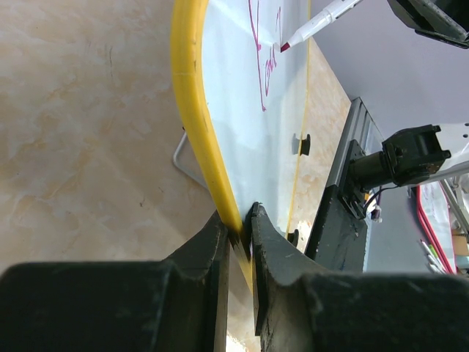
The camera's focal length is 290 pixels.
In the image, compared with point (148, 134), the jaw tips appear lower.
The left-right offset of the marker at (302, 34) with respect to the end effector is 38 millimeters to the right.
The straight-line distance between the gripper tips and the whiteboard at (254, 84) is 64 millimeters.
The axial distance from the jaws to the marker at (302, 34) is 101 millimeters.
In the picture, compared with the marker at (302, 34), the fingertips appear lower.
